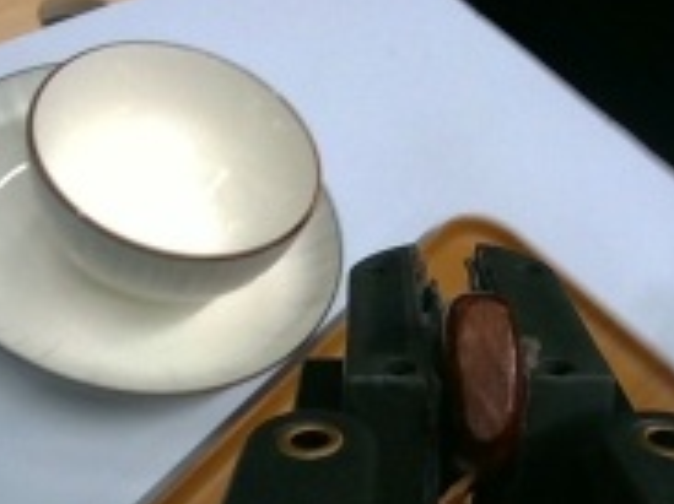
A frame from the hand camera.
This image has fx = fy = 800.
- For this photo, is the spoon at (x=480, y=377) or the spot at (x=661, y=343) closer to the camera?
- The spoon at (x=480, y=377).
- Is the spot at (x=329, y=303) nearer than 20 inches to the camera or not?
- Yep.
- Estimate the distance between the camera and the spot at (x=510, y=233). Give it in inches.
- 17.9 inches.
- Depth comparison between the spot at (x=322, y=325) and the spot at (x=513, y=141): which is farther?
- The spot at (x=513, y=141).
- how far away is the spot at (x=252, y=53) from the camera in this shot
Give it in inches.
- 19.2 inches.
